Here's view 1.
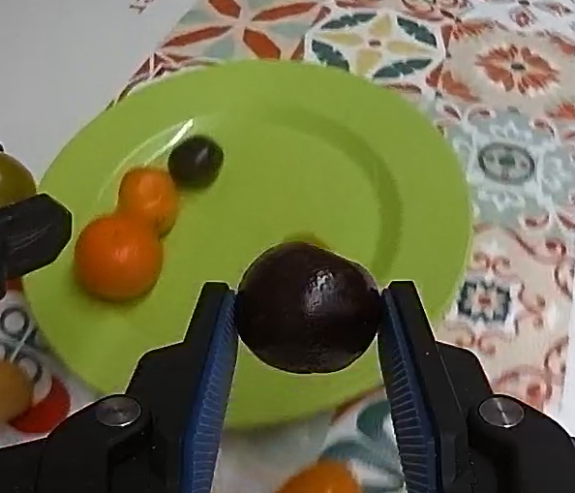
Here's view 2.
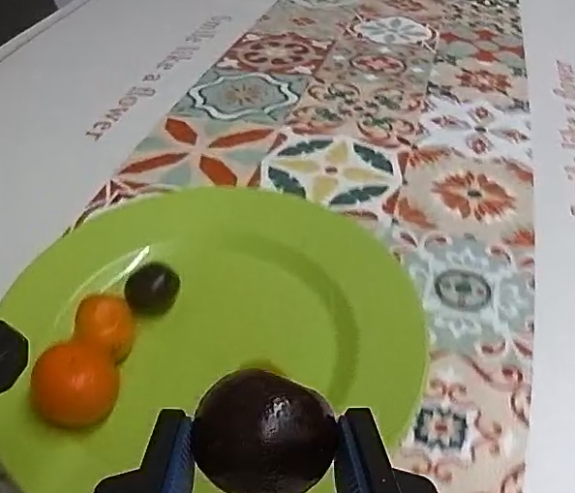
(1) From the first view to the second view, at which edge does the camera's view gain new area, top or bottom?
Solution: top
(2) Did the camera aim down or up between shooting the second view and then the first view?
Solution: down
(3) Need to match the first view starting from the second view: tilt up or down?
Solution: down
